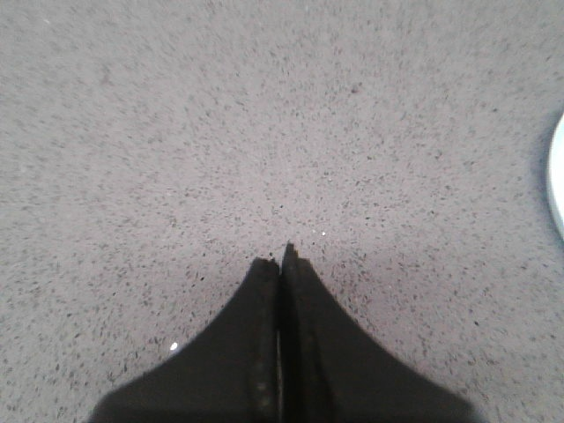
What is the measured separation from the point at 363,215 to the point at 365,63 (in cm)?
12.1

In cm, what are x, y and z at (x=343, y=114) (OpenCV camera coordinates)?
(4.2, -5.5, 30.4)

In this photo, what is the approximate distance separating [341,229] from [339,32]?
6.36 inches

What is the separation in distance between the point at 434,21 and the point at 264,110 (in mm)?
154

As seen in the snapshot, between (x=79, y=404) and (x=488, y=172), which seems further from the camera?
(x=488, y=172)

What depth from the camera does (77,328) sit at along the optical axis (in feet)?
0.802

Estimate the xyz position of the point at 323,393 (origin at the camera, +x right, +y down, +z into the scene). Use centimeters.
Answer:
(0.6, 3.0, 6.5)

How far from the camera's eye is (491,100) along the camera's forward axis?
0.307 m

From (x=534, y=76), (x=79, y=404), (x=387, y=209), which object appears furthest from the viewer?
(x=534, y=76)

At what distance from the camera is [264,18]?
34.2cm

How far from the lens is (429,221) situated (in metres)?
0.270

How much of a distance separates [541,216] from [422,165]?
0.253 feet

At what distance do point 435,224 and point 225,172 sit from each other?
13.8 cm

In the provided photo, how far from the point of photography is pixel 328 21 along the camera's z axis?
0.339 metres

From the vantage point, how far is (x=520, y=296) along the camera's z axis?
250mm

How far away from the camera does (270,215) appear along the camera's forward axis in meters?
0.272

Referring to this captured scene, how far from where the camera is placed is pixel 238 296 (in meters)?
0.097

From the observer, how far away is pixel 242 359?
0.230 feet

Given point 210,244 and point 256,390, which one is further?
point 210,244

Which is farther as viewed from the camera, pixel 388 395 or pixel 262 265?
pixel 262 265

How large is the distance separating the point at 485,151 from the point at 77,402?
28.5 cm

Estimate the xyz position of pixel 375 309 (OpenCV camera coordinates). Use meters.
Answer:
(0.053, 0.067, 0.247)

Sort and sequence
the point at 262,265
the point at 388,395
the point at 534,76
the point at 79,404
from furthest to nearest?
the point at 534,76
the point at 79,404
the point at 262,265
the point at 388,395
